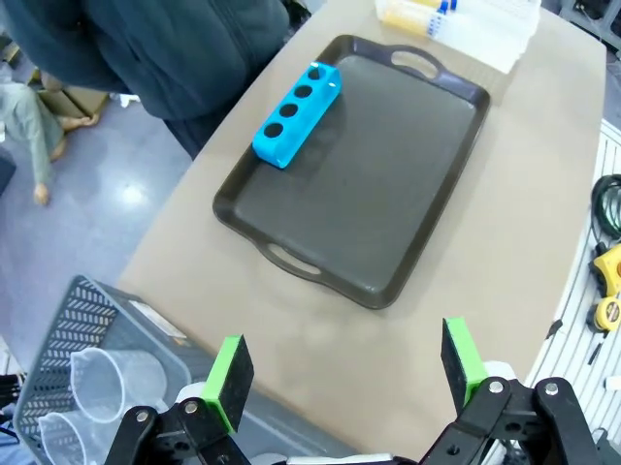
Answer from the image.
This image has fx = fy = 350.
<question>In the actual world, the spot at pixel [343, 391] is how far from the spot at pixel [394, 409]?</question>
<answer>7.0 centimeters</answer>
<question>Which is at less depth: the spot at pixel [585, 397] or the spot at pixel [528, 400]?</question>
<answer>the spot at pixel [528, 400]</answer>
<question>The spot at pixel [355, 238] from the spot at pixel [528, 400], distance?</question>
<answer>39.5 centimeters</answer>
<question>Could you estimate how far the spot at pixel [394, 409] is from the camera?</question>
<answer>40.9 centimeters</answer>
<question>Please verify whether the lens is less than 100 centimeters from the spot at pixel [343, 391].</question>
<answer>yep</answer>
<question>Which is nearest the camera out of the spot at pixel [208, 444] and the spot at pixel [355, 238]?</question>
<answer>the spot at pixel [208, 444]</answer>
